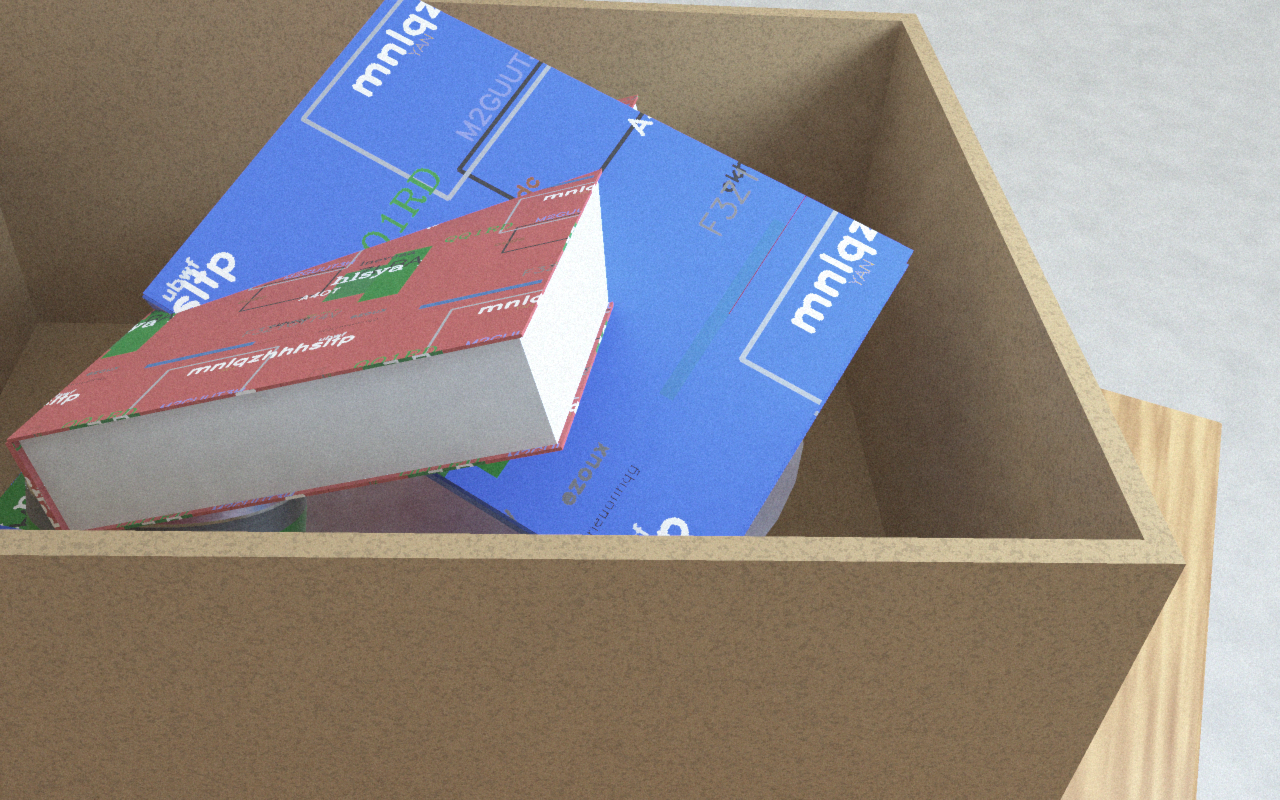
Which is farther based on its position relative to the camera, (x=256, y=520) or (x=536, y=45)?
(x=536, y=45)

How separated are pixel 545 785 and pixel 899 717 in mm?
98

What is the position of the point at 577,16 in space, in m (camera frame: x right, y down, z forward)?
(-0.025, -0.155, 0.500)

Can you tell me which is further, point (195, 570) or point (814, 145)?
point (814, 145)

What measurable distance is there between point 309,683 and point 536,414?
0.087m

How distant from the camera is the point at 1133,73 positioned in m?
2.364

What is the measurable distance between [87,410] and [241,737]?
0.318ft

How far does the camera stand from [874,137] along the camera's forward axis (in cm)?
54.3

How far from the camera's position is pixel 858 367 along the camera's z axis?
568 millimetres

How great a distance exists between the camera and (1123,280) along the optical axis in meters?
1.836

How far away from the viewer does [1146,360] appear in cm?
169.3

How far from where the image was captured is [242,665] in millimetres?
299

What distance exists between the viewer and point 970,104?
2227 millimetres

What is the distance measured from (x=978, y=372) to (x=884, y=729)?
0.134 m

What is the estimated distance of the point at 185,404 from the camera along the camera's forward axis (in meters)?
0.317

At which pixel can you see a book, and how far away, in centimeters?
(681,257), 39.1 centimeters

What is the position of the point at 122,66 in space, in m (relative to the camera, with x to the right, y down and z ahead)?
(-0.212, -0.136, 0.505)

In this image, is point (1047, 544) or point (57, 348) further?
point (57, 348)
